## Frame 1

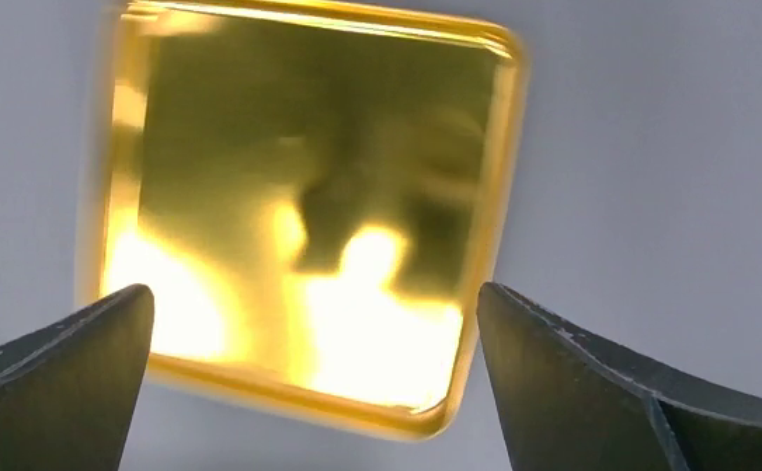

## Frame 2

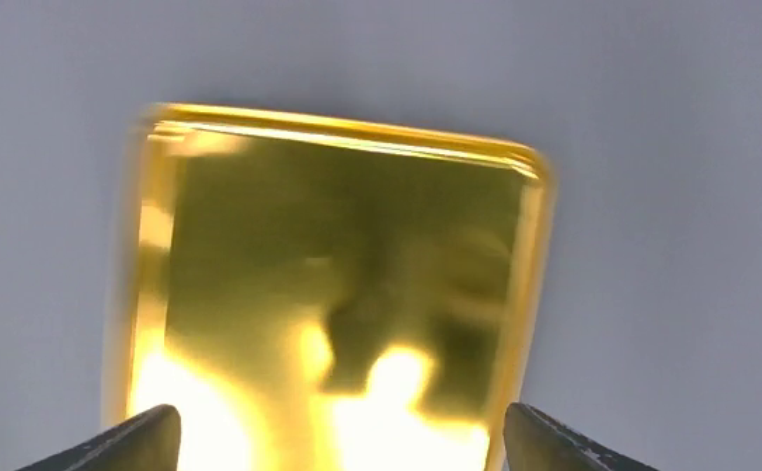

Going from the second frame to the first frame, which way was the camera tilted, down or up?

down

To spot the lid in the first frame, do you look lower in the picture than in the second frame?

no

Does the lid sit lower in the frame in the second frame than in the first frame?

yes

